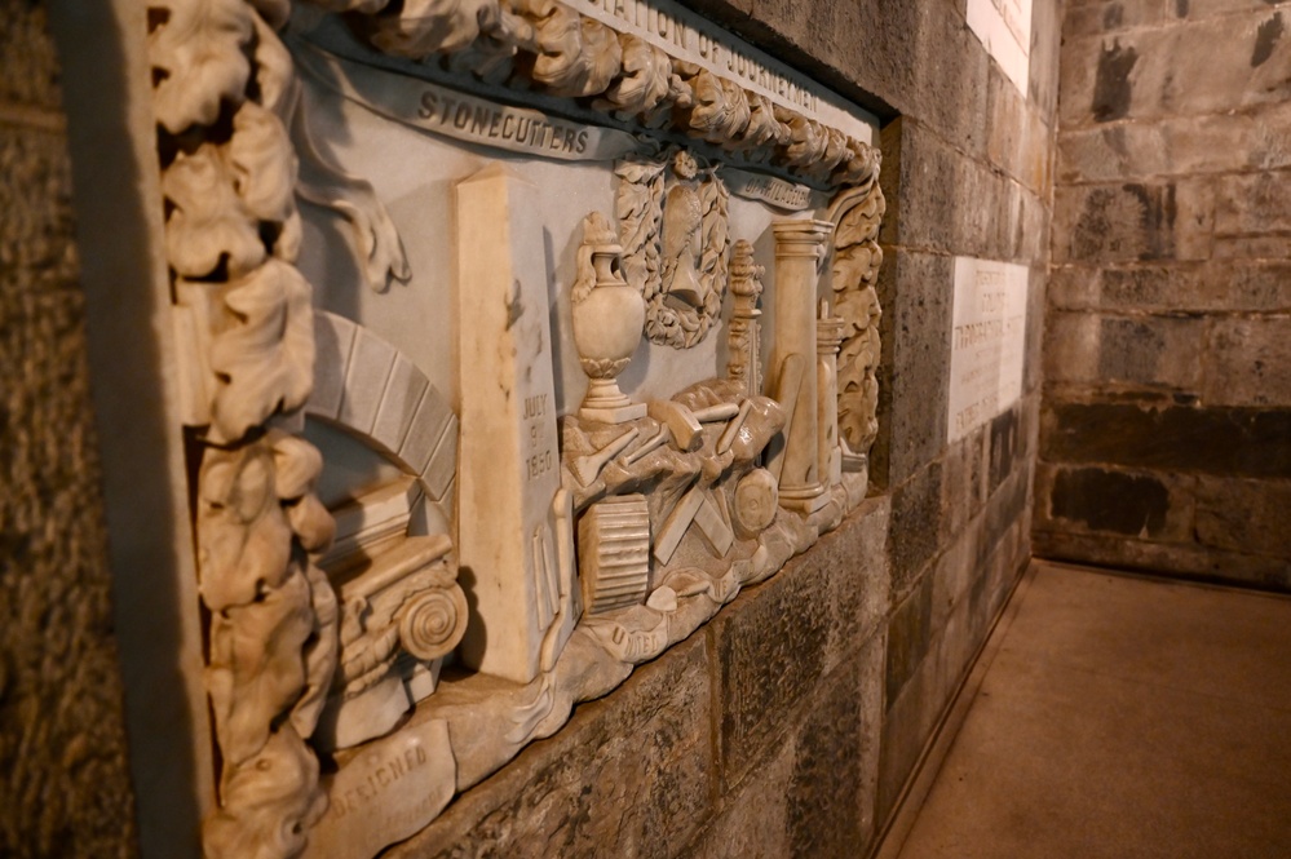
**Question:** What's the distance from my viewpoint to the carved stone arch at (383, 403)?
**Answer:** About 50.1 inches.

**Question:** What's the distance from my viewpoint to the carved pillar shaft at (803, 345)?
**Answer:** About 88.1 inches.

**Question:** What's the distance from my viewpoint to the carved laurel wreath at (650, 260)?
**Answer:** About 69.9 inches.

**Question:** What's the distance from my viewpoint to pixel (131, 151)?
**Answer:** About 40.5 inches.

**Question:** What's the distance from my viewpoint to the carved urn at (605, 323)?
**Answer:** About 62.2 inches.

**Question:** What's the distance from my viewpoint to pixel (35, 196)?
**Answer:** About 36.2 inches.

